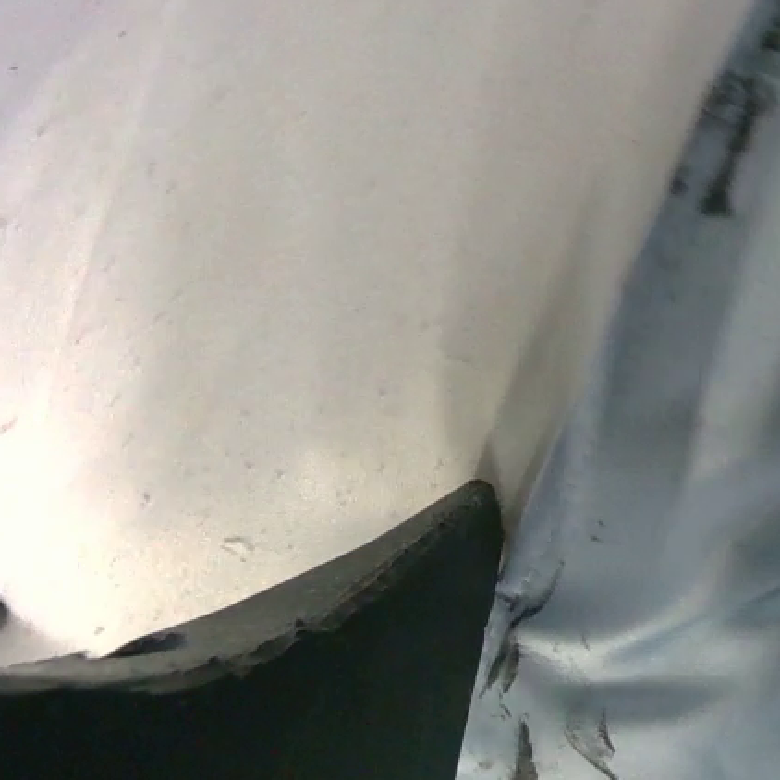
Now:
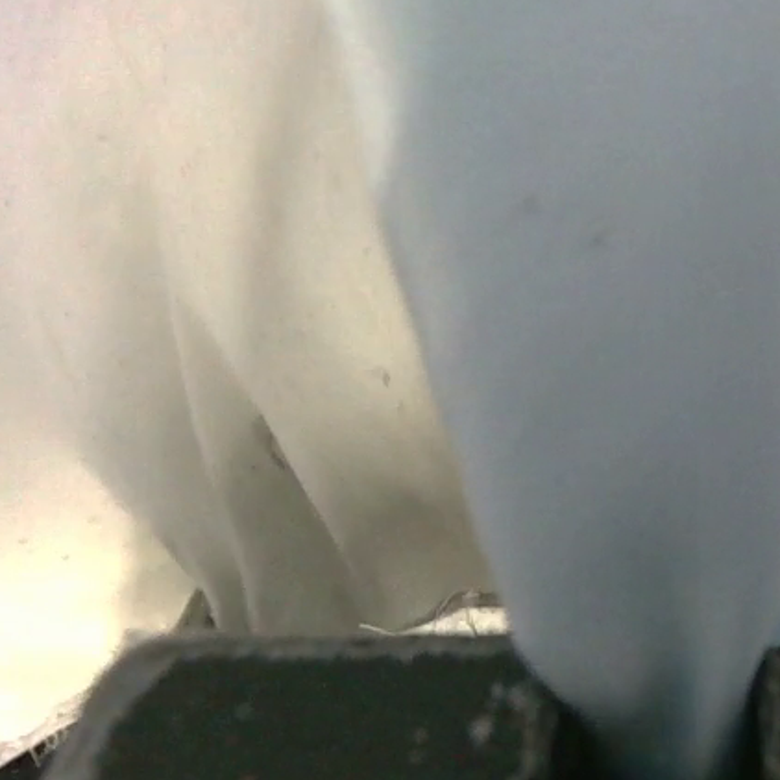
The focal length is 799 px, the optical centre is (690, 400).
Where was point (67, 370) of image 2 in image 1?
out of view
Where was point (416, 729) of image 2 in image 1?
on the gripper
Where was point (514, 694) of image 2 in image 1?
on the gripper
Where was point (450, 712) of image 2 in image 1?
on the gripper
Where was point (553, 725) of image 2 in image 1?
on the gripper
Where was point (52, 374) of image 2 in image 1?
out of view
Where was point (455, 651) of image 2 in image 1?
on the gripper
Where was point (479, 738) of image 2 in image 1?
on the gripper
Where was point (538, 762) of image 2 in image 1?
on the gripper
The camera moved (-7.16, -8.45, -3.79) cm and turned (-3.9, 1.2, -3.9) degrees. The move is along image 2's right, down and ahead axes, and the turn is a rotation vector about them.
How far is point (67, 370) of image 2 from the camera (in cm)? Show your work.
In image 1: out of view, so can't triangulate
Depth ≈ 20.3 cm
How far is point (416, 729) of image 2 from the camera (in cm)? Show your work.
In image 1: it moves with the camera, so can't triangulate
Depth ≈ 3.2 cm
